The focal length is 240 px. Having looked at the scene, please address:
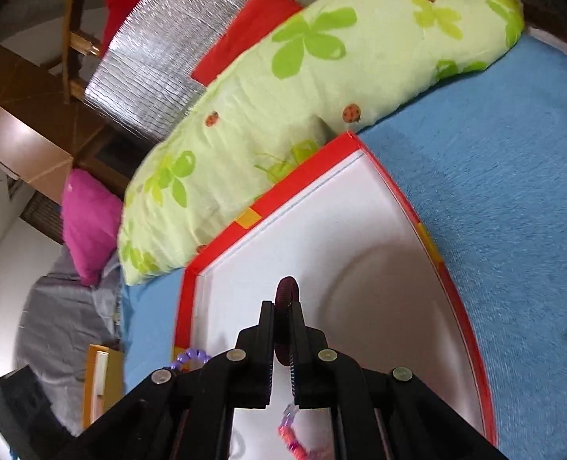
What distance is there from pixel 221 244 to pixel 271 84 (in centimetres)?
18.6

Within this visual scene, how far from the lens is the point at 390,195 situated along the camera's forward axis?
0.538ft

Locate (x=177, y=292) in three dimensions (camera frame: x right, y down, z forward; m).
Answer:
(-0.178, 0.104, 0.370)

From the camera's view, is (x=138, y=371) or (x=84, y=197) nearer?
(x=138, y=371)

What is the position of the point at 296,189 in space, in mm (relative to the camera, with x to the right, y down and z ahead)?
(12, -39, 232)

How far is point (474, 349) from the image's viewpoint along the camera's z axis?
0.224ft

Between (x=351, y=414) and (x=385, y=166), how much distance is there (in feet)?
0.605

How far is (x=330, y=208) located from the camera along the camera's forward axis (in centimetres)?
20.1

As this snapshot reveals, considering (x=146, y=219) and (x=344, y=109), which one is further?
(x=146, y=219)

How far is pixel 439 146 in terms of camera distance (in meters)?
0.156

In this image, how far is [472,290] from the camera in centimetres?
10.1

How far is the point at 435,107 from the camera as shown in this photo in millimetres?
173

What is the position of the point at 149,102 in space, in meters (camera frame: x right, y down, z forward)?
(-0.511, -0.502, 0.741)

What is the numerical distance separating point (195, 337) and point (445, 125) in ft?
1.120

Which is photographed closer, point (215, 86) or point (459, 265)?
point (459, 265)

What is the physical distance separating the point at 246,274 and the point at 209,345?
90mm

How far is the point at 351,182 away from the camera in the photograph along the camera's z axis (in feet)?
0.644

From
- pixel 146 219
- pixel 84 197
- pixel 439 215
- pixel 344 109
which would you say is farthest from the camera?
pixel 84 197

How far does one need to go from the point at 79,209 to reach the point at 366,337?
0.945 metres

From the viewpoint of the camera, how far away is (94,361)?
1.627ft

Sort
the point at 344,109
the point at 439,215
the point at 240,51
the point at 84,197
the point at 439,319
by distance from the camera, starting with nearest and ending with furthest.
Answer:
1. the point at 439,319
2. the point at 439,215
3. the point at 344,109
4. the point at 240,51
5. the point at 84,197

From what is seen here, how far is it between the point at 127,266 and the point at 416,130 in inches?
20.56

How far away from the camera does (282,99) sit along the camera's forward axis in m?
0.199
